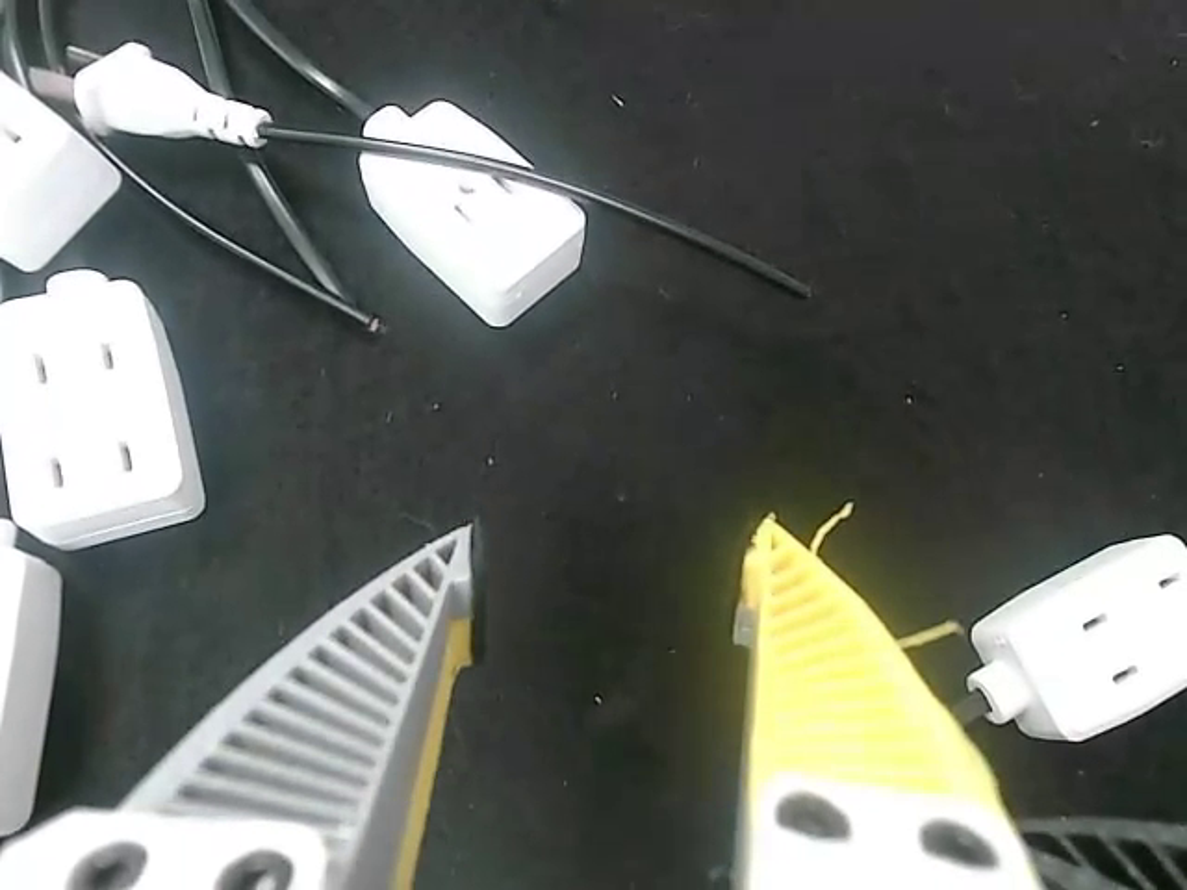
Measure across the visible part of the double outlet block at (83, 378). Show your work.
True size ~ 5.6 cm
Edge pixels: (62, 274), (115, 537)
Size in pixels = sqrt((115 - 62)**2 + (537 - 274)**2) = 268 px
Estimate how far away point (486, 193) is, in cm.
18.6
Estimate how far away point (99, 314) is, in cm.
16.6
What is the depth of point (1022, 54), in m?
0.250
